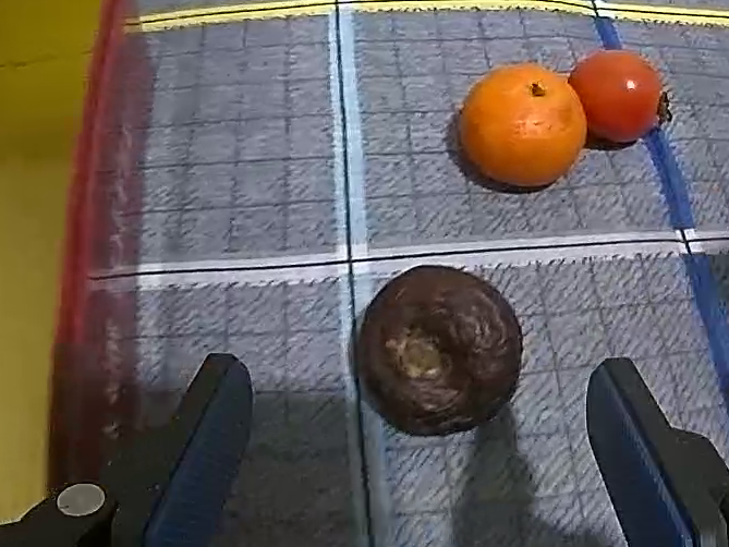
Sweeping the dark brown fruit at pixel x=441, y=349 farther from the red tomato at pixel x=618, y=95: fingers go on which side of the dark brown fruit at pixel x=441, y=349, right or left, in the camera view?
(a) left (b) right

b

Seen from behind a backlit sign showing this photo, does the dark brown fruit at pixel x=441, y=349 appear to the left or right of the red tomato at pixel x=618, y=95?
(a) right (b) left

a

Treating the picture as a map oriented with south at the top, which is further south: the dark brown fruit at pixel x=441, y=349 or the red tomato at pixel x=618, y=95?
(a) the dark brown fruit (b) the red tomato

b

